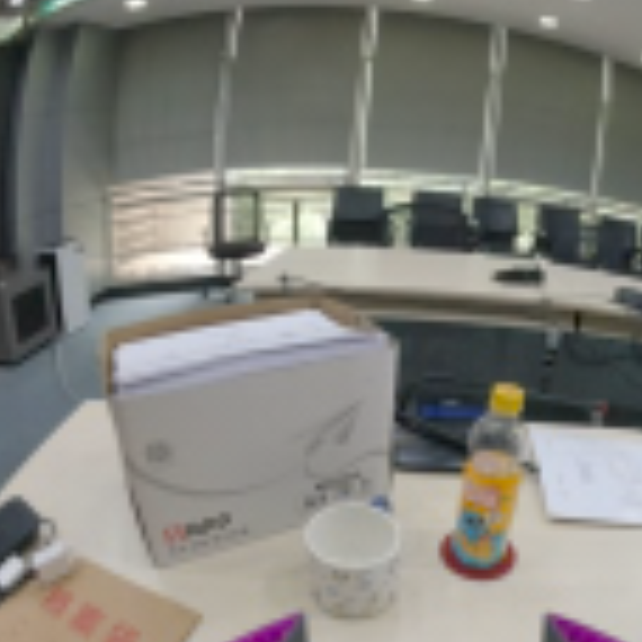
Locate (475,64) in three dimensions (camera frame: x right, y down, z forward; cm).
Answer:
(145.6, -290.4, 466.8)

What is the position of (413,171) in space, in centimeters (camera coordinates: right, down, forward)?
(90.5, -162.6, 505.0)

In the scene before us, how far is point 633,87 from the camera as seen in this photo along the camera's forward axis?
4631 millimetres

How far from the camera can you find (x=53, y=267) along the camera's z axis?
11.842ft

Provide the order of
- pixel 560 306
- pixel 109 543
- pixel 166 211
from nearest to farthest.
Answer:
pixel 109 543
pixel 560 306
pixel 166 211

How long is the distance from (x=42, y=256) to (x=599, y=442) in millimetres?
4155

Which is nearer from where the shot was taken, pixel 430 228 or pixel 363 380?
pixel 363 380

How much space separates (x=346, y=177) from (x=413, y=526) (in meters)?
4.811

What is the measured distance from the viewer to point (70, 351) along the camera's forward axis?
11.100 ft

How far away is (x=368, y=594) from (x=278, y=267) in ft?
5.978

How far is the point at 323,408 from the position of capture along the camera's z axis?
0.522 m

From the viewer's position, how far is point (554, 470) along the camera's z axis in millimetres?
636

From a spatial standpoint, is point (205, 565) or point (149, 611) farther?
point (205, 565)

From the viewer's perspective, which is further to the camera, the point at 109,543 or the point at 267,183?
the point at 267,183

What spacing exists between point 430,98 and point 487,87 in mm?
637

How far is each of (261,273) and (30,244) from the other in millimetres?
3088

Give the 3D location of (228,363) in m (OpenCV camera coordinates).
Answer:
(-0.093, 0.038, 0.482)

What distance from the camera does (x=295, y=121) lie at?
15.880 ft

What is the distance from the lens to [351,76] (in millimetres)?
4700

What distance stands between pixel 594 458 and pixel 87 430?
880mm

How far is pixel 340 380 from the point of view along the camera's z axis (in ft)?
1.707

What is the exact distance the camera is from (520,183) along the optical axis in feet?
16.661

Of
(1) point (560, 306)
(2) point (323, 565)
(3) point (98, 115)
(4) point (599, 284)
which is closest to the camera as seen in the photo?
(2) point (323, 565)
